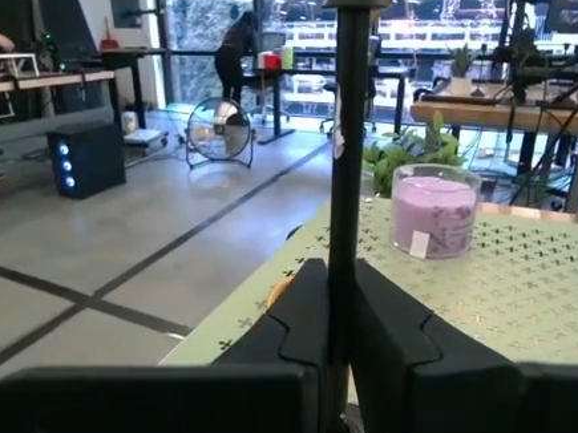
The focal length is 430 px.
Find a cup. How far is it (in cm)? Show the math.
Location: (435, 189)
Opposite edges: (392, 209), (474, 214)
Size in the image = √((474 - 392)² + (214 - 209)²) = 82 px
Actual size ≈ 4.8 cm
Distance = focal length · actual size / size in the image = 430 · 4.8 / 82 = 25.2 cm
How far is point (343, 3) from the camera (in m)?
0.07
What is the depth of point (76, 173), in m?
3.28
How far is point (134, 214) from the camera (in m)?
3.03
